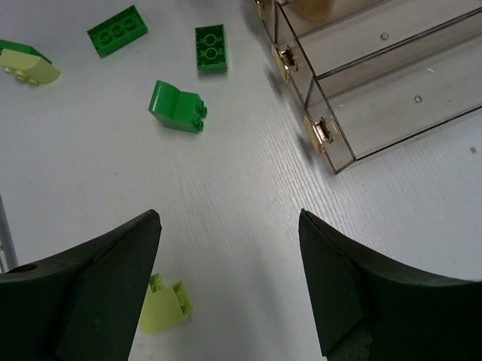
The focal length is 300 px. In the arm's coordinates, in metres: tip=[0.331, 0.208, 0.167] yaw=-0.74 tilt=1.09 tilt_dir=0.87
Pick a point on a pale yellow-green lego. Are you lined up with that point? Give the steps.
Pale yellow-green lego: pixel (28, 68)
Going straight down, the gripper lands at: (244, 232)
Error right in the image ≈ -0.233 m
Error up in the image ≈ 0.172 m
Image right, in the arm's axes = (cos(yaw), sin(yaw)) = (cos(-0.74), sin(-0.74)) = (0.738, -0.674)
Image up, in the arm's axes = (-sin(yaw), cos(yaw)) = (0.674, 0.738)
Move = error right * image right + error up * image up = -0.233 * (0.738, -0.674) + 0.172 * (0.674, 0.738) = (-0.056, 0.284) m
New position = tip + move = (0.331, 0.208) + (-0.056, 0.284) = (0.275, 0.492) m
Length of the move = sqrt((-0.056)^2 + 0.284^2) = 0.289 m
Lined up (within 0.02 m)? 0.289 >= 0.02, so no
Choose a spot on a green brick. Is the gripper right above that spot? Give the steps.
Green brick: pixel (126, 26)
Going straight down, the gripper lands at: (244, 232)
Error right in the image ≈ -0.136 m
Error up in the image ≈ 0.231 m
Image right, in the arm's axes = (cos(yaw), sin(yaw)) = (cos(-0.74), sin(-0.74)) = (0.738, -0.674)
Image up, in the arm's axes = (-sin(yaw), cos(yaw)) = (0.674, 0.738)
Move = error right * image right + error up * image up = -0.136 * (0.738, -0.674) + 0.231 * (0.674, 0.738) = (0.055, 0.262) m
New position = tip + move = (0.331, 0.208) + (0.055, 0.262) = (0.386, 0.470) m
Length of the move = sqrt(0.055^2 + 0.262^2) = 0.268 m
Lined up (within 0.02 m)? 0.268 >= 0.02, so no
